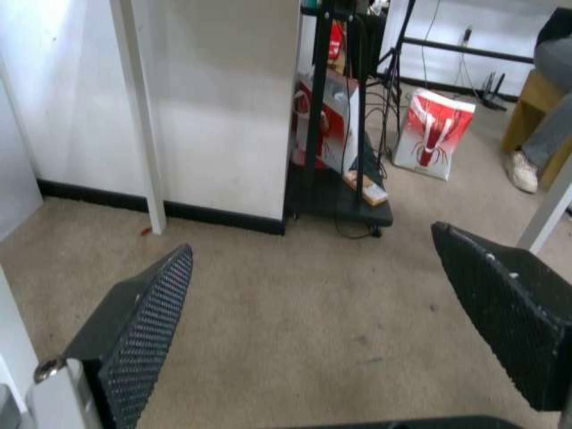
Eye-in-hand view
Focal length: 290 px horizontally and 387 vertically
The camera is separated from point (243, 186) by 101.2cm.
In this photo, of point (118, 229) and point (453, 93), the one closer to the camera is point (118, 229).
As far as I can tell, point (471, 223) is 129.0cm from the camera.
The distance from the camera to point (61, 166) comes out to 102.9cm.
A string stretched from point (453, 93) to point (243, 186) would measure 261.5cm.
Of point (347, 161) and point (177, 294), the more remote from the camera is point (347, 161).
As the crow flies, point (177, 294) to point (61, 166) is 121.2cm.
